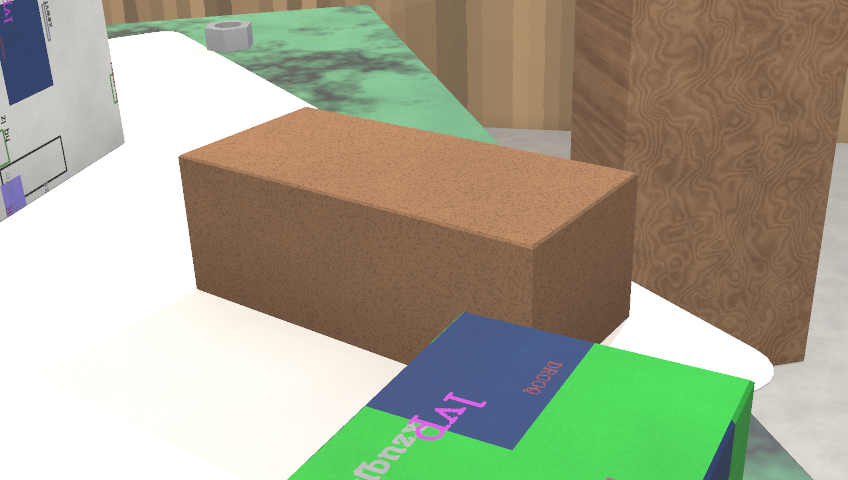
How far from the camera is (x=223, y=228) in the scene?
374 millimetres

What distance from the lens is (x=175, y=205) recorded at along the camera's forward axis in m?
0.48

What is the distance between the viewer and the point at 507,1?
3.04 meters

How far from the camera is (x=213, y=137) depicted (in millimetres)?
572

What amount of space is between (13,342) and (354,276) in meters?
0.13

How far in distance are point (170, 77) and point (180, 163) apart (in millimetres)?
340

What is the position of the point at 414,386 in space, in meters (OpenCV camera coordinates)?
(-0.002, 0.028, 0.191)

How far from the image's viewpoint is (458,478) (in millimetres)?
165

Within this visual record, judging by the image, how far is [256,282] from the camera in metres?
0.37

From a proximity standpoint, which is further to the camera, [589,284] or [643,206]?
[643,206]

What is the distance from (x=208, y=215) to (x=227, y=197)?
15mm

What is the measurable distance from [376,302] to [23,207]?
0.23 metres

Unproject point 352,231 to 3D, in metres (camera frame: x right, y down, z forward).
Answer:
(-0.024, -0.003, 0.333)

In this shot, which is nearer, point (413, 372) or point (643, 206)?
point (413, 372)

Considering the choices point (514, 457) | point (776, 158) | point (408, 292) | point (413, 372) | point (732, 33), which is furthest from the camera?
point (776, 158)

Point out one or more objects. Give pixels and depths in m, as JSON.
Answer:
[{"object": "box", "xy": [407, 231], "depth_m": 0.319}]

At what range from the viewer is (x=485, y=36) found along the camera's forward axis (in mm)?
3099

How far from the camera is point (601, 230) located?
32.9 cm
